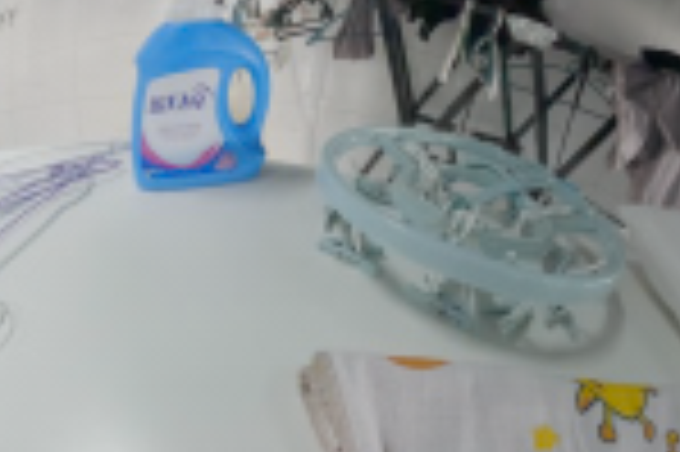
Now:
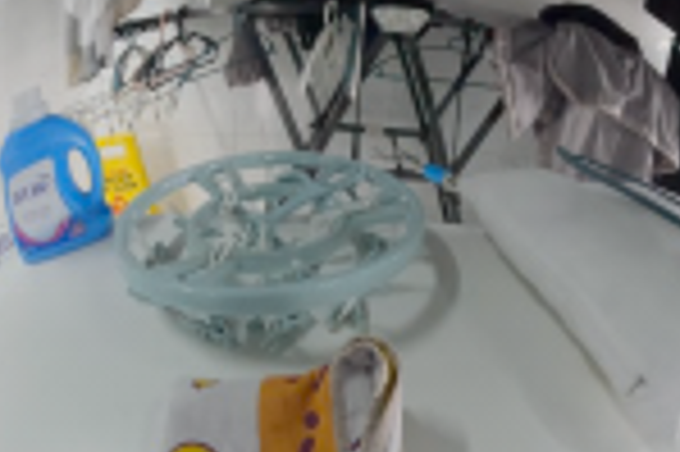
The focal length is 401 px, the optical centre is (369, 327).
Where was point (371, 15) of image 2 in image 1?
[506, 21]
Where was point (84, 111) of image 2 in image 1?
hidden
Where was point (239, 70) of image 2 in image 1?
[352, 44]
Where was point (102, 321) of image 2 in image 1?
[293, 273]
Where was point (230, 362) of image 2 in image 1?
[470, 344]
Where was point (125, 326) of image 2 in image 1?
[328, 284]
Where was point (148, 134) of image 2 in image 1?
hidden
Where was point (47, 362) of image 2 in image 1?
[219, 312]
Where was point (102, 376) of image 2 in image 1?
[317, 340]
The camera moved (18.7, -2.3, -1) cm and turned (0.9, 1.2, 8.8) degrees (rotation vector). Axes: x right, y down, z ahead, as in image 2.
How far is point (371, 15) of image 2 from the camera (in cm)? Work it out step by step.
Same point in image 1: (506, 21)
Lens distortion: too large to triangulate
Depth ≈ 70.2 cm
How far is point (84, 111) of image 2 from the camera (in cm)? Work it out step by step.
Same point in image 1: hidden, so can't triangulate
Depth ≈ 70.8 cm
